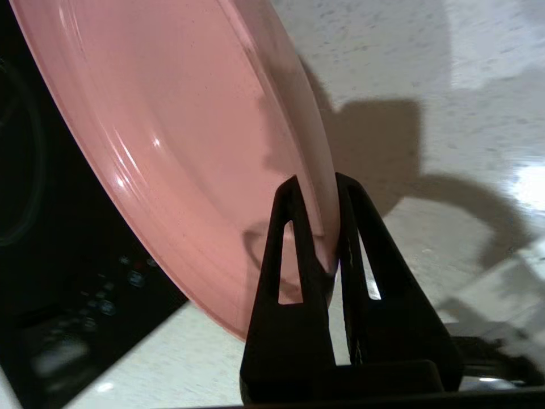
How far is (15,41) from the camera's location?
1.289ft

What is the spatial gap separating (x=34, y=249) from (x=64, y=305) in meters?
0.071

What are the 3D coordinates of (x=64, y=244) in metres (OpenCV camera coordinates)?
(-0.214, 0.042, 0.394)

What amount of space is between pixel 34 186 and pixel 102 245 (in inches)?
4.25

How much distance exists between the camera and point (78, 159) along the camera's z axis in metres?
0.370

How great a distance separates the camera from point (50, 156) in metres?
0.388

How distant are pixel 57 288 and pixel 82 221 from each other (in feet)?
0.285

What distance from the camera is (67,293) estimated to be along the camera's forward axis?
0.400 meters

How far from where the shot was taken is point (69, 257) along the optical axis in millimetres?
392

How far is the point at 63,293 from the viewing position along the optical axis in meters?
0.402

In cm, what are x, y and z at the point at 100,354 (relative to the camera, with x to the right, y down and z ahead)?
(-17.5, 15.4, 38.6)

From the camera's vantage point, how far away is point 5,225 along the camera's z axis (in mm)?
430

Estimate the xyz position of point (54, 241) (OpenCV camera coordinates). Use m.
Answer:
(-0.228, 0.039, 0.400)

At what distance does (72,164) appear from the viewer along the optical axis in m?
0.375

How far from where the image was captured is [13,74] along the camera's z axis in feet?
1.311

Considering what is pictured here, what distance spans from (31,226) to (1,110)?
0.128 metres
